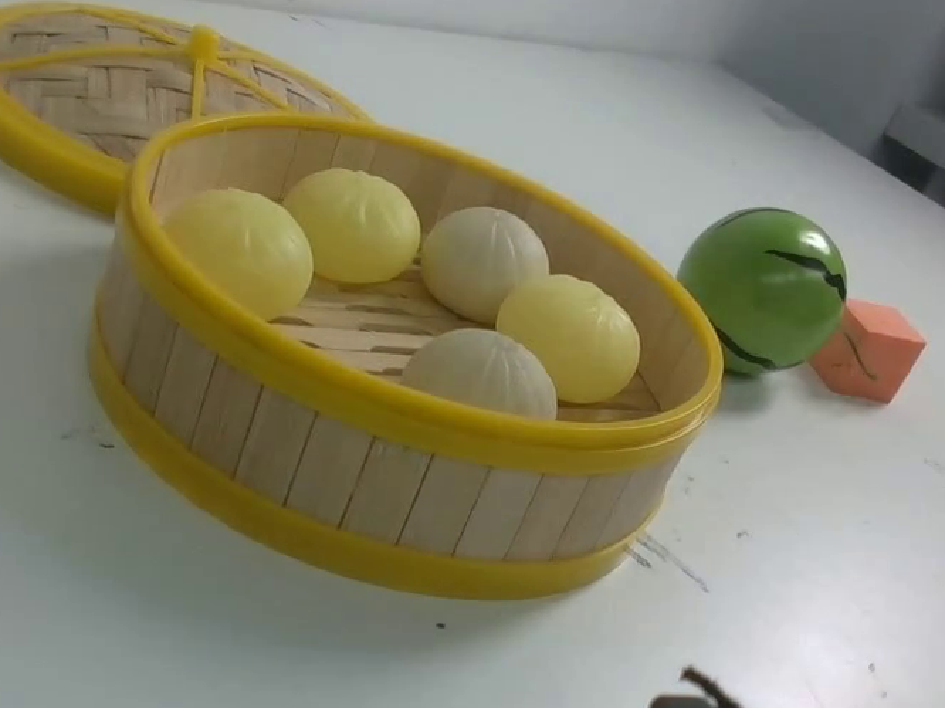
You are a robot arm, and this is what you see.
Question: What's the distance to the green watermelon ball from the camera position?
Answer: The scene depth at the green watermelon ball is 56 centimetres.

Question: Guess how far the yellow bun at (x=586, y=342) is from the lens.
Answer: Relative to the camera, the yellow bun at (x=586, y=342) sits at a depth of 46 centimetres.

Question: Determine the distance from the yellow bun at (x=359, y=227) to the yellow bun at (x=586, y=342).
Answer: The estimated distance from the yellow bun at (x=586, y=342) to the yellow bun at (x=359, y=227) is 10 centimetres.

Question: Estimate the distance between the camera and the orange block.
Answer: The photo places the orange block at a depth of 61 centimetres.

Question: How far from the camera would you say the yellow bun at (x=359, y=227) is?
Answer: The yellow bun at (x=359, y=227) appears at a camera distance of 48 centimetres.

